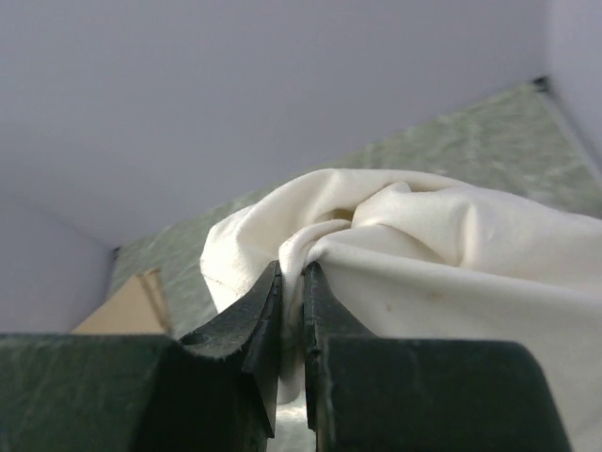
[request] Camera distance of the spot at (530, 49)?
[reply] About 66.4 centimeters
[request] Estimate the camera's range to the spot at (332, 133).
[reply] About 80.0 centimeters
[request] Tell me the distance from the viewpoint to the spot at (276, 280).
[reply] About 12.0 centimeters
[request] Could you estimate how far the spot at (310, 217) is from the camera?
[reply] About 16.4 centimeters
